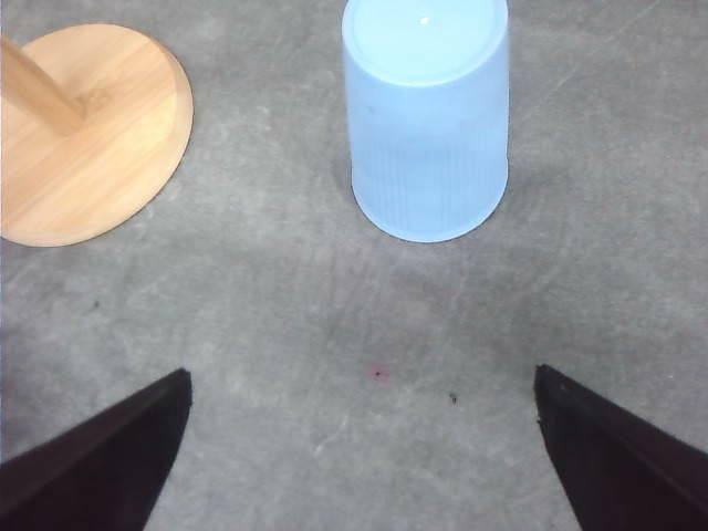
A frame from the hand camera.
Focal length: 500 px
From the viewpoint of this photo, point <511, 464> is 223 mm away.
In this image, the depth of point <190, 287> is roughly 271 mm.
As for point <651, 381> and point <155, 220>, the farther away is point <155, 220>.
